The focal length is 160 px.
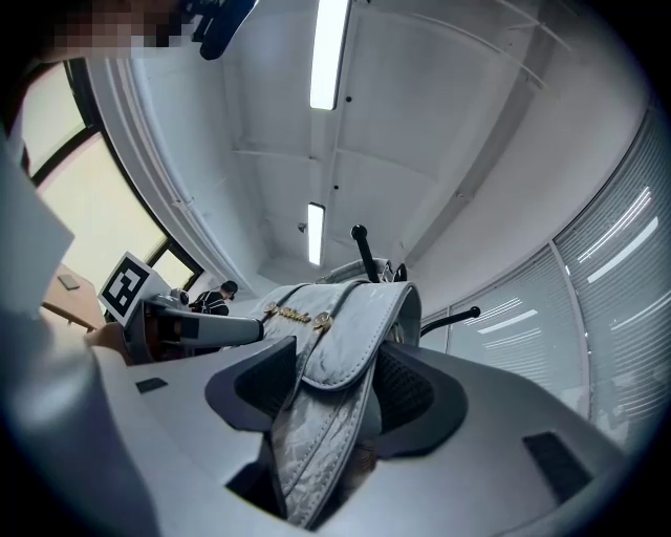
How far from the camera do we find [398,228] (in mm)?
2394

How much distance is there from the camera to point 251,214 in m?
2.830

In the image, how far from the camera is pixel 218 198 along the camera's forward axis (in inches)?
79.41

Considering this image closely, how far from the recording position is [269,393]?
0.212ft

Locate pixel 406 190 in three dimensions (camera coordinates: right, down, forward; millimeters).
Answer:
(933, -990, 1881)

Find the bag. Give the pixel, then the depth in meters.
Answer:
(337,379), 0.075 meters

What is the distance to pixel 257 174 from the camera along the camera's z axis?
2.325 meters

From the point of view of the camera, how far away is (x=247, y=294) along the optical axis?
338.6cm

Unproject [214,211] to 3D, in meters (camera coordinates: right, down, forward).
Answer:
(-1.882, -0.838, 2.045)

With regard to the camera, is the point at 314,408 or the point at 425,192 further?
the point at 425,192

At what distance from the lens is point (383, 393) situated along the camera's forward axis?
0.073 meters

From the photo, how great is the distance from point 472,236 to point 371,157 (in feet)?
4.969

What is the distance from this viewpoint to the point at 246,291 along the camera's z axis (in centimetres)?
317.6

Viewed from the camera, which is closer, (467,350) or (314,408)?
(314,408)

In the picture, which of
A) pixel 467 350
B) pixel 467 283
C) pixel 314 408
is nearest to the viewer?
pixel 314 408

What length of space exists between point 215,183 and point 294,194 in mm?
1239

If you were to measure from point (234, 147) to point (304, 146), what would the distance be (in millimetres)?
1143

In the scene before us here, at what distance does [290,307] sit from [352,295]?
5.0 centimetres
